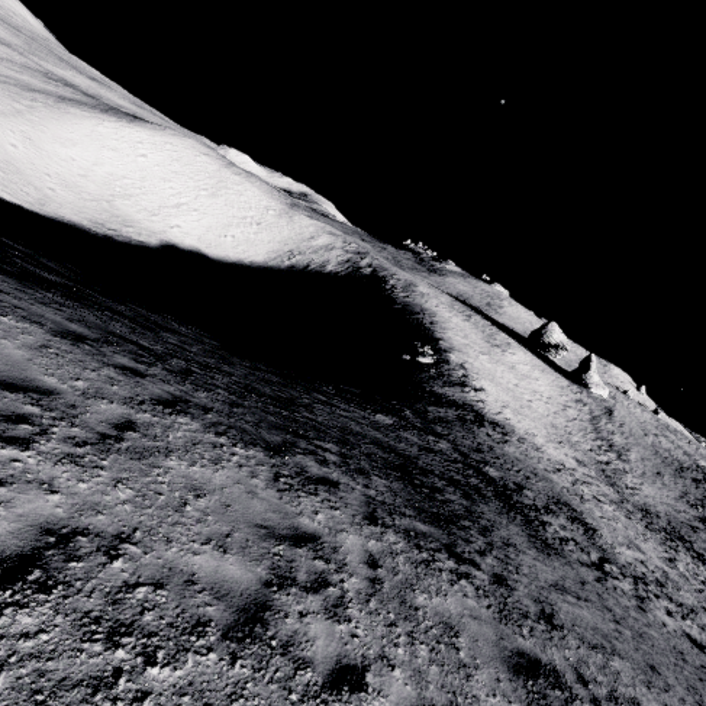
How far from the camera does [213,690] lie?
402 cm

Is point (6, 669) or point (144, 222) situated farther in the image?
point (144, 222)

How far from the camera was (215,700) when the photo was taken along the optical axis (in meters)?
3.95

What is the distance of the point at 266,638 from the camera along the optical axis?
481cm

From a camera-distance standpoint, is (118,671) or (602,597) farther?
(602,597)

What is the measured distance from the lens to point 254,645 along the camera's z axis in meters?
4.65

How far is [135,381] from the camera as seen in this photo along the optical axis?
7863 millimetres

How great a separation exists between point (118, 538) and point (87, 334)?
5.23 meters

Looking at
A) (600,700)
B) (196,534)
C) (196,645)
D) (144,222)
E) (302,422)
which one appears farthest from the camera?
(144,222)

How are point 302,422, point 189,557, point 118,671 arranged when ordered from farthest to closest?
point 302,422, point 189,557, point 118,671

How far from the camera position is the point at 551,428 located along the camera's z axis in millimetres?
58853

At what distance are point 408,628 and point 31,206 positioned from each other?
73.8 metres

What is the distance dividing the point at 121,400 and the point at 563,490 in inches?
1126

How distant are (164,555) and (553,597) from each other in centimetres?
936

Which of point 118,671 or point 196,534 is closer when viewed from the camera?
point 118,671

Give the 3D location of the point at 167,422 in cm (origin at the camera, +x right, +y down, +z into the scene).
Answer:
(-287, 105, 727)

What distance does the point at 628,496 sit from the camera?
4934 cm

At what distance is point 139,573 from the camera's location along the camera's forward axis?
4560 millimetres

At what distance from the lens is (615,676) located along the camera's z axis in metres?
9.01

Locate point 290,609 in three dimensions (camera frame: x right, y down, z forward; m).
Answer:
(-0.69, 2.79, 5.37)

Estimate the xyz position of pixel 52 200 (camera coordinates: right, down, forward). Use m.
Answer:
(-43.43, -22.15, 65.01)

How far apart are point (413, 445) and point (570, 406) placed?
204ft

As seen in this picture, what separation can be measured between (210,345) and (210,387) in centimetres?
539
